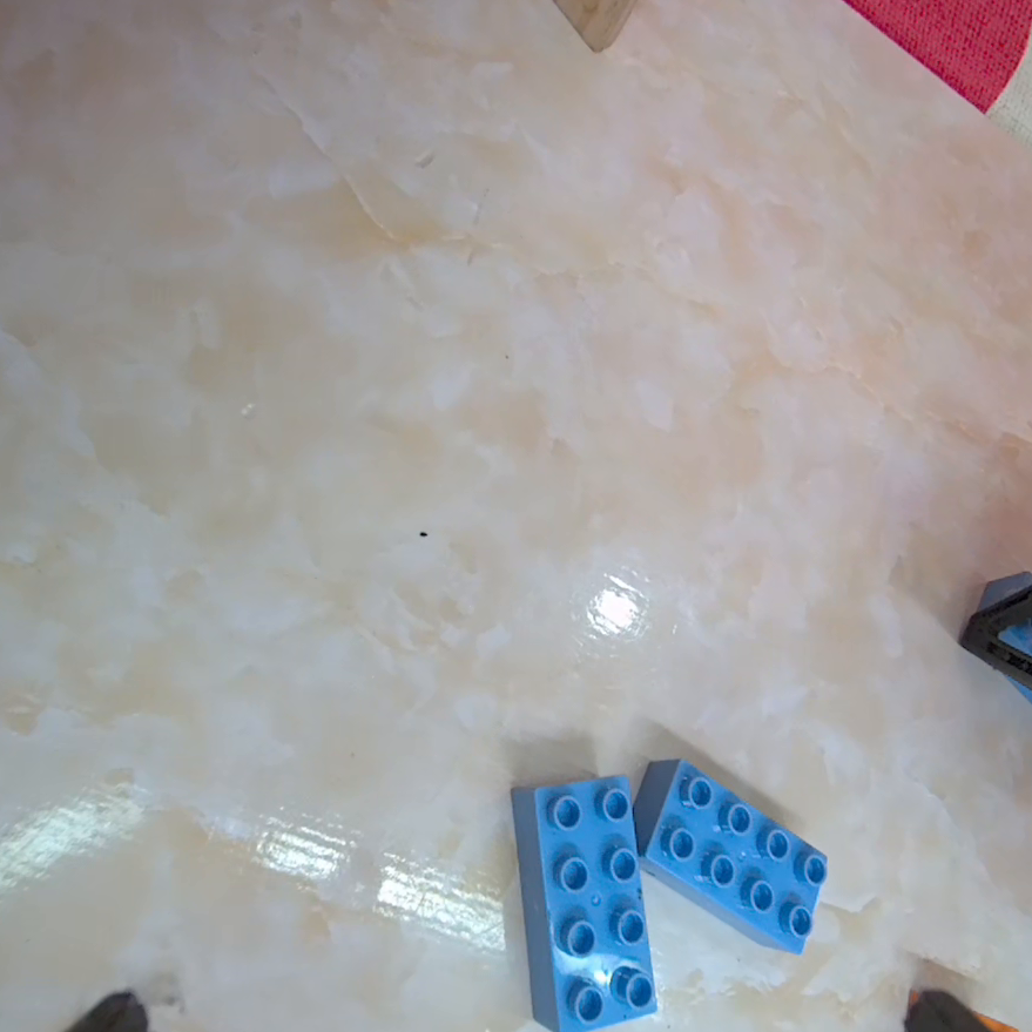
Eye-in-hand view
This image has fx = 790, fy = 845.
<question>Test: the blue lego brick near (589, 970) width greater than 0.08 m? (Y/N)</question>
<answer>N.</answer>
